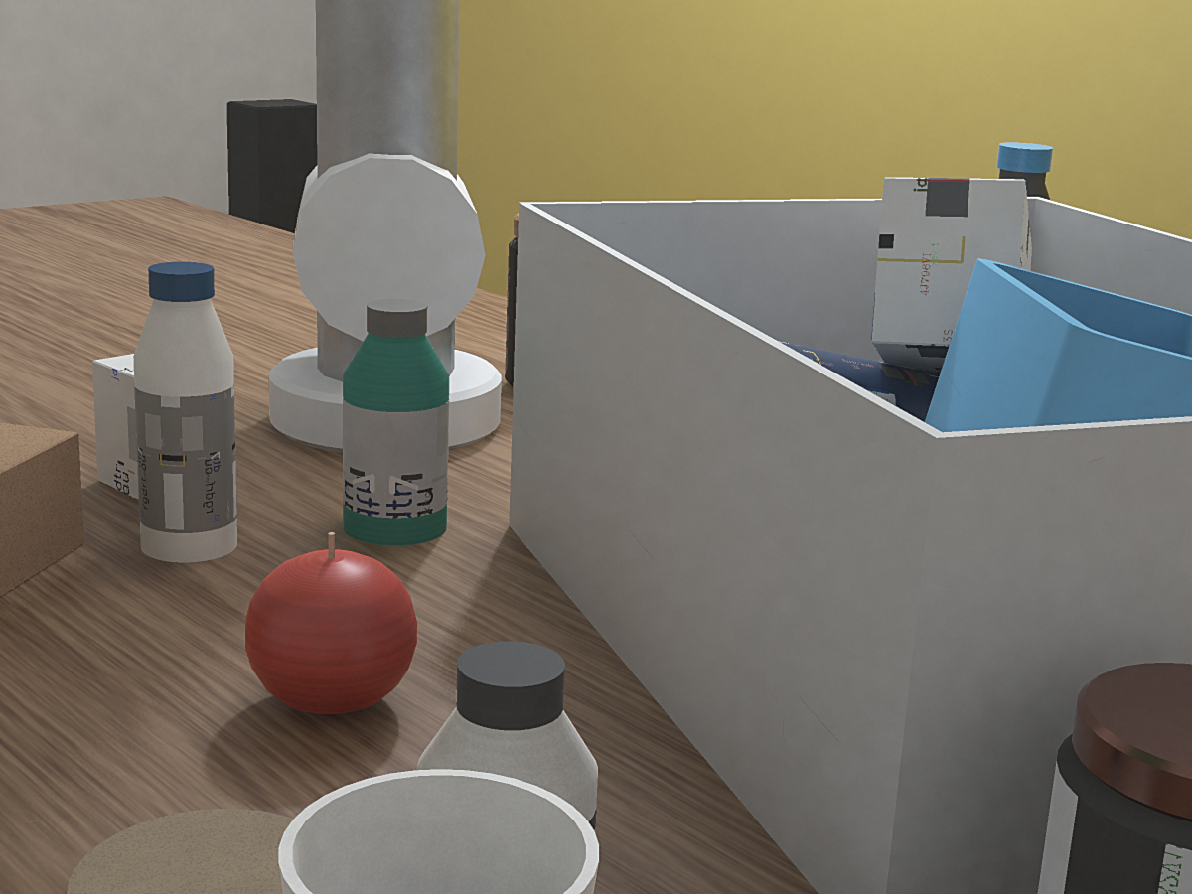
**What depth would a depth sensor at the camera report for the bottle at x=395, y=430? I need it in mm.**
816 millimeters

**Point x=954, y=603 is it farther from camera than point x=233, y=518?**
no

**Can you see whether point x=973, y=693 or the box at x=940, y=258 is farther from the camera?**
the box at x=940, y=258

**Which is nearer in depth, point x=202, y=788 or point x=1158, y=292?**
point x=202, y=788

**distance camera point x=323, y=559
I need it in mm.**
645 millimeters

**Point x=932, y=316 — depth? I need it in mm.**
724 millimeters

